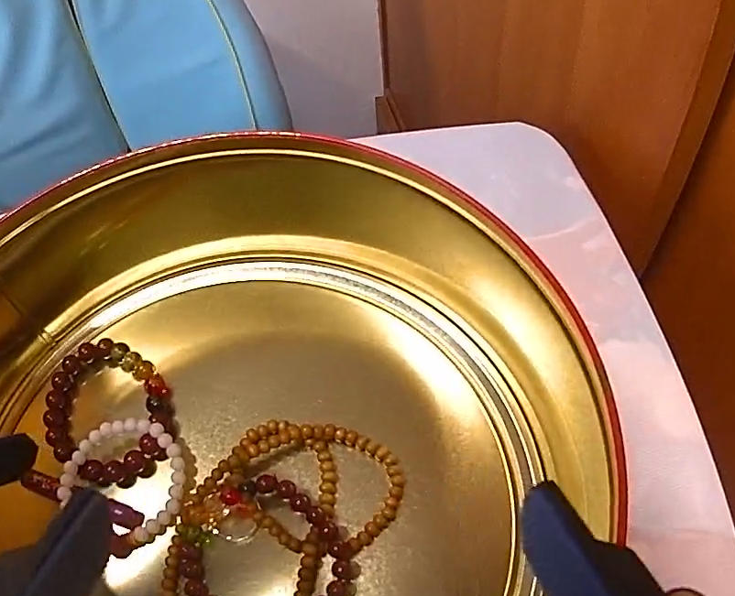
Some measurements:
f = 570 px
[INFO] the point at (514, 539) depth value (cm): 19
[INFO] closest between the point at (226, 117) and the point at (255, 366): point at (255, 366)
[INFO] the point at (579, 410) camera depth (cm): 17
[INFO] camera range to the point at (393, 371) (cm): 24
